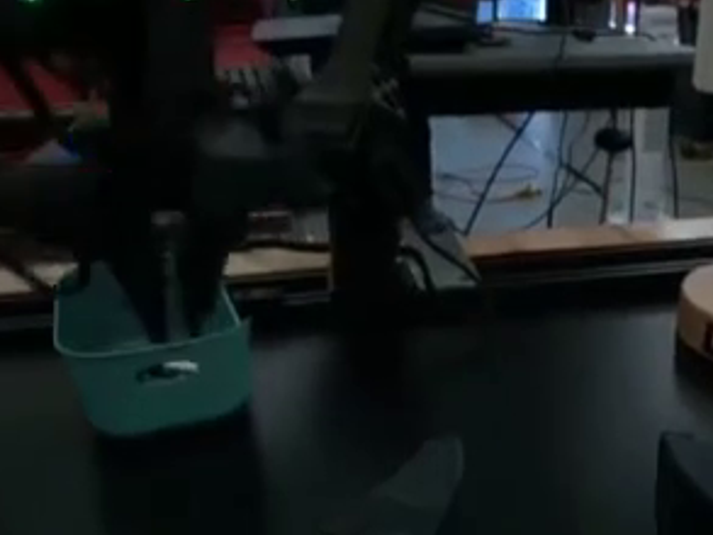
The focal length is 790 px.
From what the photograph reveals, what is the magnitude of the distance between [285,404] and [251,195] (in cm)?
13.3

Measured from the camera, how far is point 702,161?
3.81 metres

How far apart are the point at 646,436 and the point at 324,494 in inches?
7.14

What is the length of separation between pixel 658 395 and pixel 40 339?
1.418ft

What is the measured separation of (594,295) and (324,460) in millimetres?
294

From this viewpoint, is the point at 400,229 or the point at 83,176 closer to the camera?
the point at 83,176

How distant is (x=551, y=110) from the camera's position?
92.3 cm

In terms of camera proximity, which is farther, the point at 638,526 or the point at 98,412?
the point at 98,412

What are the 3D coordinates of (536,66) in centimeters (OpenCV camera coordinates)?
(20.7, -22.8, 89.8)

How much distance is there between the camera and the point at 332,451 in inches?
17.14

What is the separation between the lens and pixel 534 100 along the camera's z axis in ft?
3.00

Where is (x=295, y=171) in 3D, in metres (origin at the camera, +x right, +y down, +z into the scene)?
(-0.031, -0.052, 0.445)

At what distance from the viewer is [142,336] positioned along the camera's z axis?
22.08 inches

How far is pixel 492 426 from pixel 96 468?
0.716 ft

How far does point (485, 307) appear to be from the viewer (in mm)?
603

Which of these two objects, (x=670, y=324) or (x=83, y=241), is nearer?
(x=83, y=241)

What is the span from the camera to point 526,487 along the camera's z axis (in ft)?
1.27

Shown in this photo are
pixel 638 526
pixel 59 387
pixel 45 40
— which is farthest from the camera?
pixel 59 387

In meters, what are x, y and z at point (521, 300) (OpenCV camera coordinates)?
(0.132, 0.026, 0.615)

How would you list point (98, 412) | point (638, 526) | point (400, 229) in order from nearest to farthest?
point (638, 526), point (98, 412), point (400, 229)

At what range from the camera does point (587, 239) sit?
0.72 metres

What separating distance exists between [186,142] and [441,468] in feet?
1.19

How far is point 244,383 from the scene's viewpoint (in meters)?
0.49
